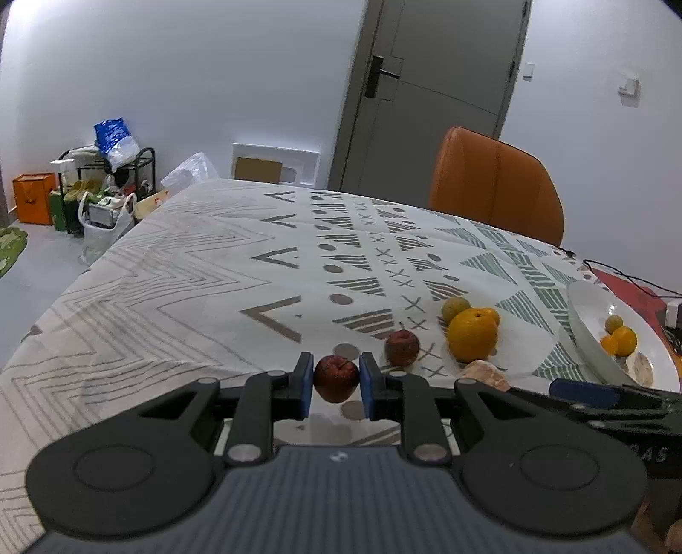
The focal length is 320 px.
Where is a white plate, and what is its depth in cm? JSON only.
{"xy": [590, 304], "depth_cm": 32.1}
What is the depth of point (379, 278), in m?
0.293
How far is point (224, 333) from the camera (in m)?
0.202
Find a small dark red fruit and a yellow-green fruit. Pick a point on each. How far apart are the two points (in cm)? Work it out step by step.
Small dark red fruit: at (337, 376), depth ≈ 13.0 cm
Yellow-green fruit: at (455, 304), depth ≈ 25.7 cm
Offset across the image ≈ 10.3 cm
Depth offset = 25.7 − 13.0 = 12.7 cm
Distance = √(offset across the image² + depth offset²) = √(10.3² + 12.7²) = 16.4 cm
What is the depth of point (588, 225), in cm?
92.7
